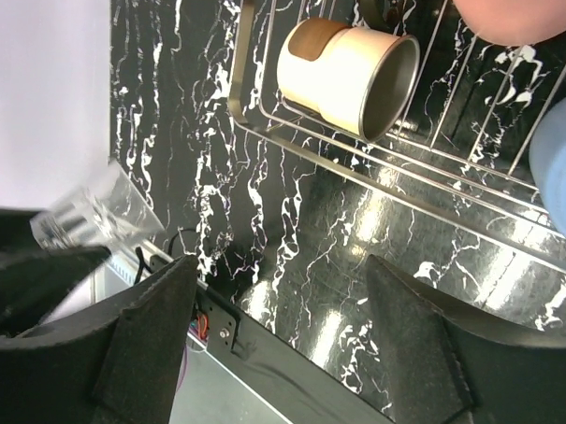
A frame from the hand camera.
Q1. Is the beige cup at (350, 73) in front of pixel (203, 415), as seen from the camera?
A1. Yes

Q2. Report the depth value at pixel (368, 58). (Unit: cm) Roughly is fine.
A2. About 24 centimetres

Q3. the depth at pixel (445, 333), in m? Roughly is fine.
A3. About 0.07 metres

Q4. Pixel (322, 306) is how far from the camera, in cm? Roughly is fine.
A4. About 44 centimetres

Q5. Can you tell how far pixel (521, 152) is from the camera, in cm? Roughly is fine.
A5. About 28 centimetres

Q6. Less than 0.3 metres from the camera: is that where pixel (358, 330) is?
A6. No

